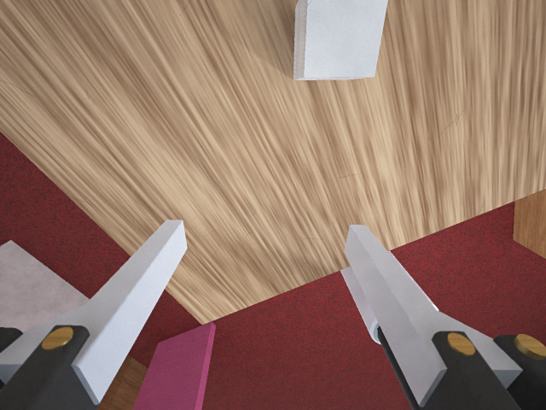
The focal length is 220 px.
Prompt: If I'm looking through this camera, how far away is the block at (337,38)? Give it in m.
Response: 0.122

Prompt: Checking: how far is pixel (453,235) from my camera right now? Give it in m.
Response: 1.424

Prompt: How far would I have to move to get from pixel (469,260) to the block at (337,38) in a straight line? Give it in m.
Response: 1.991

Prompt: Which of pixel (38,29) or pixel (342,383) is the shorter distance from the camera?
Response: pixel (38,29)

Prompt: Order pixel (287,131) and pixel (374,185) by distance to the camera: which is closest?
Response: pixel (287,131)

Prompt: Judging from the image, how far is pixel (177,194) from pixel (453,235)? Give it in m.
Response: 1.754

